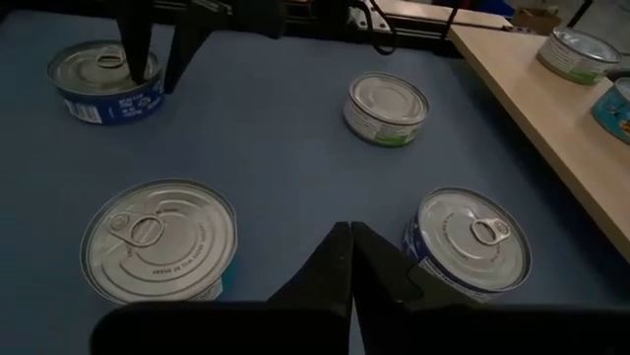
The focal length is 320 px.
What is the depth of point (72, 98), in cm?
25.6
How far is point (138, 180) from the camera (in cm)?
24.7
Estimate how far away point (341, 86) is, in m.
0.379
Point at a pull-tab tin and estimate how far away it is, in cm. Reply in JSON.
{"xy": [158, 241], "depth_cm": 18.8}
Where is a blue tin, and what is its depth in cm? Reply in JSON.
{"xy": [472, 241], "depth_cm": 23.0}
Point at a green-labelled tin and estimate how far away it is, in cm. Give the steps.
Pixel: (389, 107)
Edge pixels: (347, 97), (423, 123)
Size in the image = sqrt((423 - 347)^2 + (123 - 97)^2) = 80 px
Physical size ≈ 7.8 cm
Depth = focal length * physical size / size in the image = 320 * 7.8 / 80 = 31.2 cm
